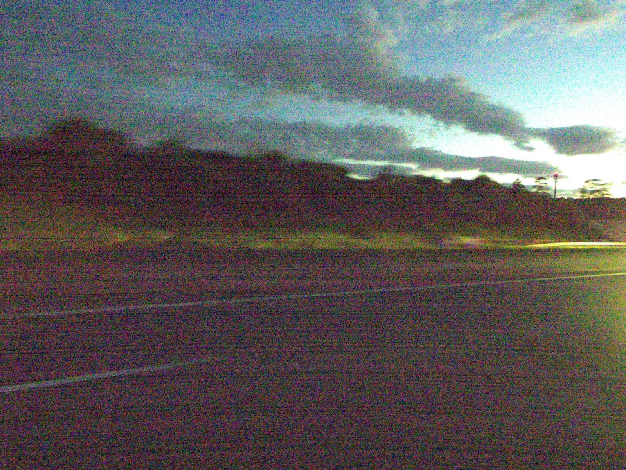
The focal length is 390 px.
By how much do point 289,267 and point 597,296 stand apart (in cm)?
811

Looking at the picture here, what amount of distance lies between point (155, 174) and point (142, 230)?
5.50 metres

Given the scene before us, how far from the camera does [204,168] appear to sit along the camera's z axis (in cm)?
3295

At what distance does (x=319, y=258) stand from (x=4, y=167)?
1178 inches

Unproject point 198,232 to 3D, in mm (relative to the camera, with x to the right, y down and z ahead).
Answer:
(-8880, -163, 30335)

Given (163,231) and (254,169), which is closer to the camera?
(163,231)

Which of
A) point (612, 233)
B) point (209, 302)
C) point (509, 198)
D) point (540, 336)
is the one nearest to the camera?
point (540, 336)

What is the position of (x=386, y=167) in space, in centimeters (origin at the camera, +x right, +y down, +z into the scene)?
(1045, -920, 5421)

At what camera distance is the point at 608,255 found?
1865 centimetres

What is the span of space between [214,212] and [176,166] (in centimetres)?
463

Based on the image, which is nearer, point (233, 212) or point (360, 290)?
point (360, 290)

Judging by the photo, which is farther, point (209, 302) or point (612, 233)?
point (612, 233)

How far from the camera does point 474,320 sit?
6.60 meters

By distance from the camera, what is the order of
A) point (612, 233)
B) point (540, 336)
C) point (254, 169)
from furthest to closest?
point (612, 233) → point (254, 169) → point (540, 336)

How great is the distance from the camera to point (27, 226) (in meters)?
25.6

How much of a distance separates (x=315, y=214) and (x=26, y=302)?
31.6 metres

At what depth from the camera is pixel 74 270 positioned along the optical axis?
847 cm

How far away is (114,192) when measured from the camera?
97.1ft

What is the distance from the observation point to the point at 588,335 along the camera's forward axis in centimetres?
569

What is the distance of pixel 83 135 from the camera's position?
31.5m

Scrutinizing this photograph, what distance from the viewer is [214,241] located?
28915mm

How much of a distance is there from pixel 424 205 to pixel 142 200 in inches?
1177

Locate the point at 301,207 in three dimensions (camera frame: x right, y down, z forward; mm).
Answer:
(-1111, -2476, 36694)
